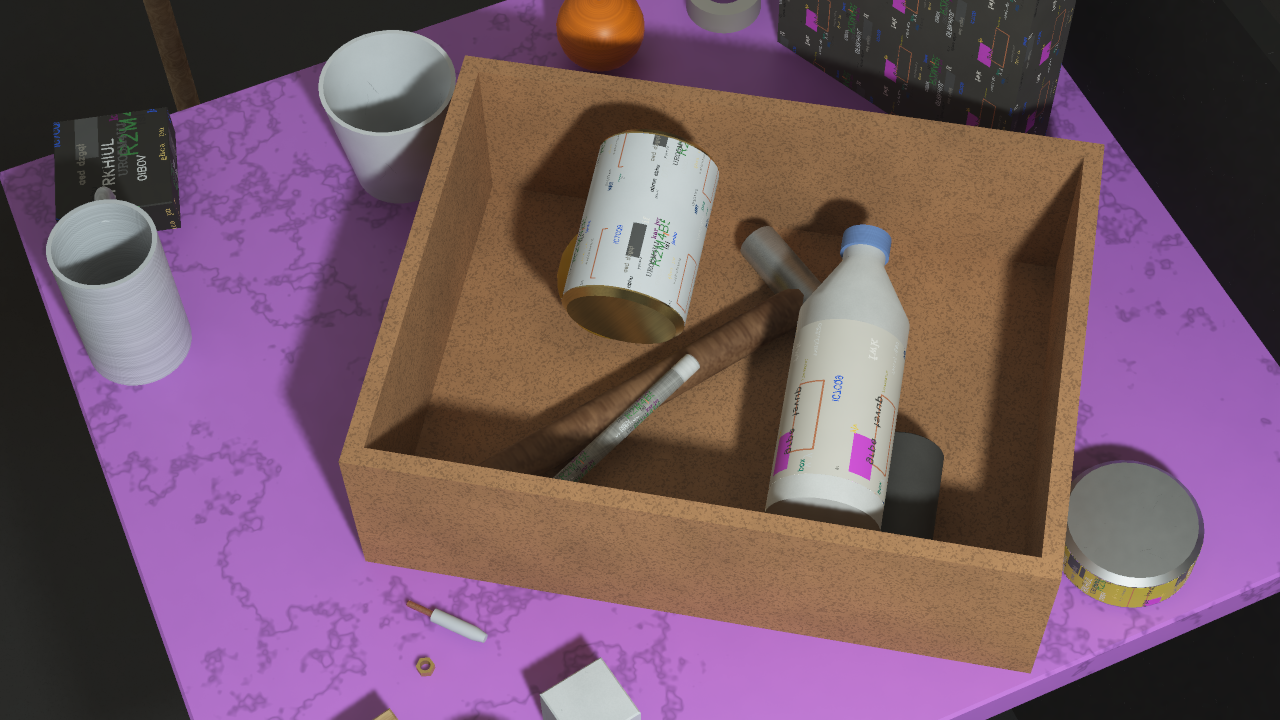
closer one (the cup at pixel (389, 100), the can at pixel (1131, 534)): the can
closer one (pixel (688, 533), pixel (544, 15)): pixel (688, 533)
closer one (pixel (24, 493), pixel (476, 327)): pixel (476, 327)
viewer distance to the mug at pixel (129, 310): 1.30 meters
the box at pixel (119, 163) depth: 1.42 meters
